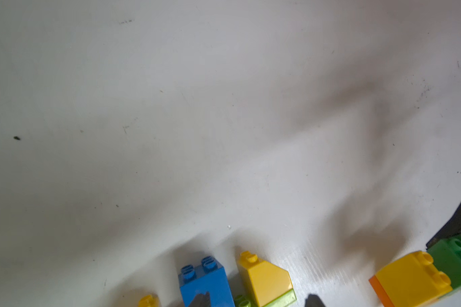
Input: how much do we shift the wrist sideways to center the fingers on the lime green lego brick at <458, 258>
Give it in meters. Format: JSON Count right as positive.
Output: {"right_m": 0.171}
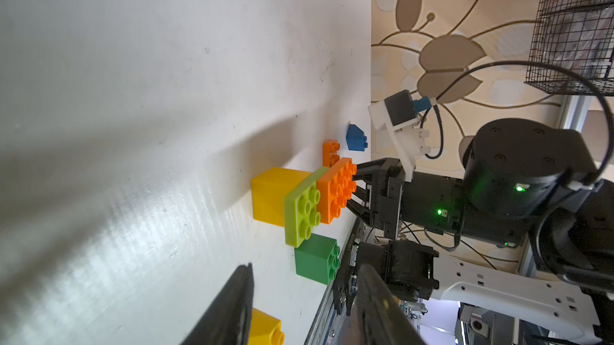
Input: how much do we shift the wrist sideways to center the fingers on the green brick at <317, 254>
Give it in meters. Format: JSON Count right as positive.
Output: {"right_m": 0.012}
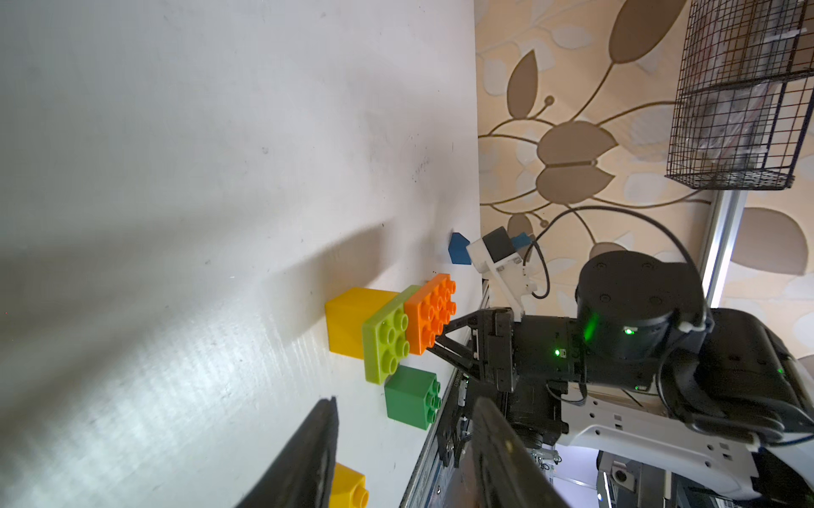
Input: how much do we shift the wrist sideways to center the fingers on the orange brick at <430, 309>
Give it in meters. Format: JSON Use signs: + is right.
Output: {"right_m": 0.015}
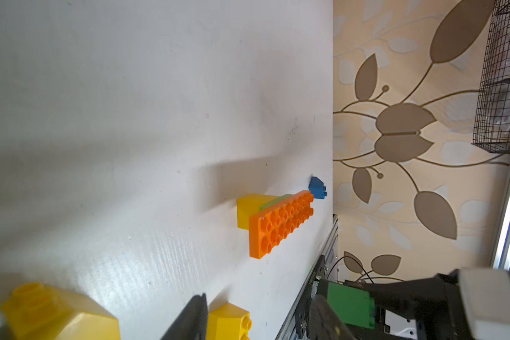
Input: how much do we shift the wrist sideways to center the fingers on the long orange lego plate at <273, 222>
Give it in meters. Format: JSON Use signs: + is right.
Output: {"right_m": 0.012}
